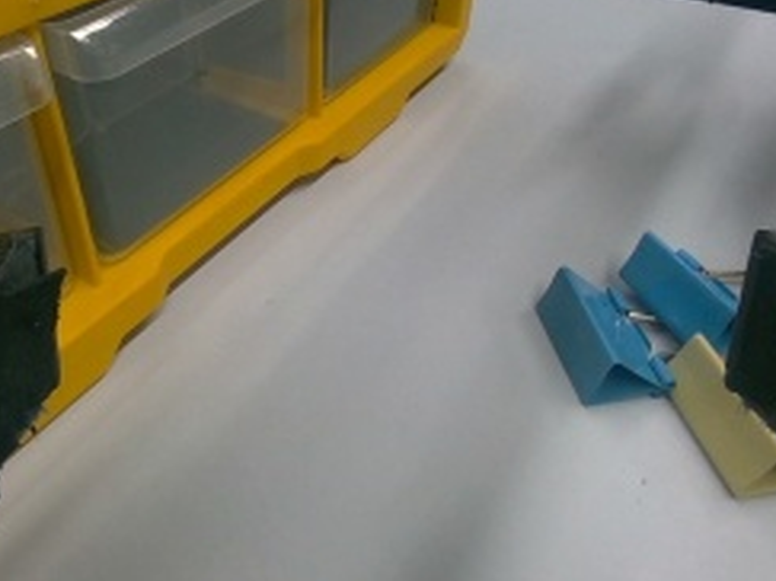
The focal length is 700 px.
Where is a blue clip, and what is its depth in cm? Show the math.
Location: (605, 346)
Endpoints: (556, 280), (632, 397)
Span in the image = sqrt((632 - 556)^2 + (397 - 280)^2) = 140 px
True span ≈ 4.2 cm
Distance = focal length * true span / span in the image = 700 * 4.2 / 140 = 21.0 cm
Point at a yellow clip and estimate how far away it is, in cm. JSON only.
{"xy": [758, 467], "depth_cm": 17.9}
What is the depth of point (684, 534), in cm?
17.9
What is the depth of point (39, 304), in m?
0.09
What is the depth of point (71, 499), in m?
0.18
